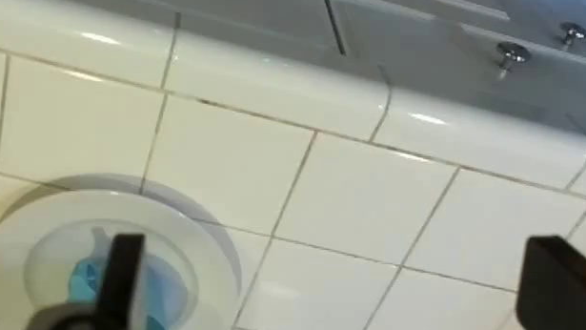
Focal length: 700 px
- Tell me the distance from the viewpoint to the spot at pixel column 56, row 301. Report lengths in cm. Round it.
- about 57 centimetres
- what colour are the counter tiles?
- white or cream
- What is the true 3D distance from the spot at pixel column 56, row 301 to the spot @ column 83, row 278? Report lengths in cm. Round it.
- about 8 centimetres
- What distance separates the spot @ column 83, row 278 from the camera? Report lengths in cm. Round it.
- about 51 centimetres
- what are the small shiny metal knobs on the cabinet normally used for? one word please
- opening
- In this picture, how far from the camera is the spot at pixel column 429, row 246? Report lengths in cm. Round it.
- about 58 centimetres
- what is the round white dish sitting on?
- it's sitting on the tiled countertop.
